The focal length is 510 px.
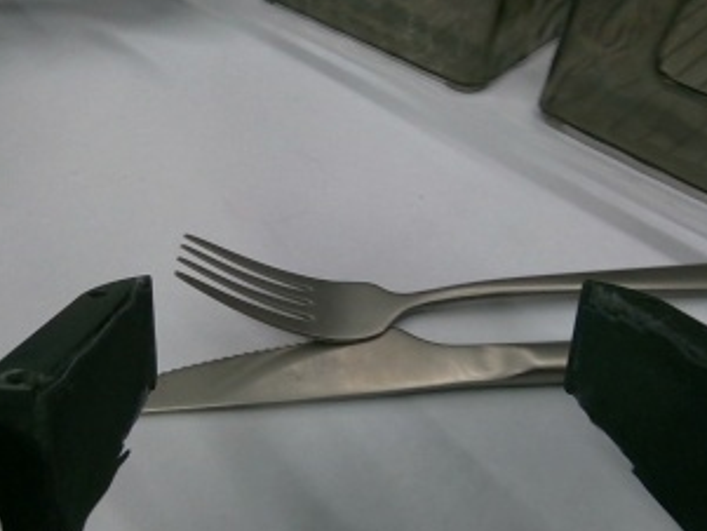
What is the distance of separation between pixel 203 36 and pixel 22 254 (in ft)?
0.502

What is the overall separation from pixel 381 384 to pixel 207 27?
0.222 m

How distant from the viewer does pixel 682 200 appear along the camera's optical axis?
18.1cm

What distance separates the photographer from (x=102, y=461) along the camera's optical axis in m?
0.069

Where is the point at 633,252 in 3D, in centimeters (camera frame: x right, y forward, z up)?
(8.6, 16.6, 0.4)

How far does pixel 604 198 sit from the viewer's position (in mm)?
181

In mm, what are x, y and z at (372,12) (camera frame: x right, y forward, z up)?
(8, 231, 114)

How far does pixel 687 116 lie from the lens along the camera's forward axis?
0.168 metres

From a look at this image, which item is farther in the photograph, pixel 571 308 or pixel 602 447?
pixel 571 308

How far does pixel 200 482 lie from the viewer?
12.2cm

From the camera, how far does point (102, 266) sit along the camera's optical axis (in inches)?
6.51

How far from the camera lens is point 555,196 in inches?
7.15

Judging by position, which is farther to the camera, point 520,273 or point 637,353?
point 520,273

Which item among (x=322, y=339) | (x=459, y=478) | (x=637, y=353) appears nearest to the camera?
(x=637, y=353)

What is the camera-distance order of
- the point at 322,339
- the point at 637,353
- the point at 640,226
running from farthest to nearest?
the point at 640,226
the point at 322,339
the point at 637,353

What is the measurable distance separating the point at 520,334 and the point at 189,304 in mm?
98

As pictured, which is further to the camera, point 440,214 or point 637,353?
point 440,214

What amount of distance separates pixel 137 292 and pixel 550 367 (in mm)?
106

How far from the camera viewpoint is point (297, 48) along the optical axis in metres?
0.249

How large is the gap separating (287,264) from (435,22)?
122 mm

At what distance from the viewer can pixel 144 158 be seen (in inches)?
7.87

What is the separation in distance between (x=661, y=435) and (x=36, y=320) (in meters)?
0.162

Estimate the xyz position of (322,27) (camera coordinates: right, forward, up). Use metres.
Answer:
(-0.016, 0.261, 0.123)
